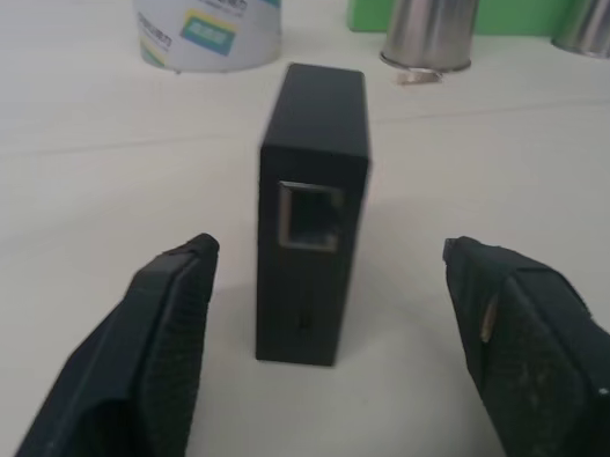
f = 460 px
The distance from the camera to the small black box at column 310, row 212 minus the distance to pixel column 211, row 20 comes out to -7.1 in.
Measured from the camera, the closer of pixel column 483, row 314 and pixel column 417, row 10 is pixel column 483, row 314.
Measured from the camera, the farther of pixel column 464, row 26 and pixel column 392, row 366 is pixel column 464, row 26.
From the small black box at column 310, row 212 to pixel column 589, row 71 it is 12.9 in.
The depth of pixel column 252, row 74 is 11.3 in.
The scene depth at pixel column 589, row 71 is 12.7 in.
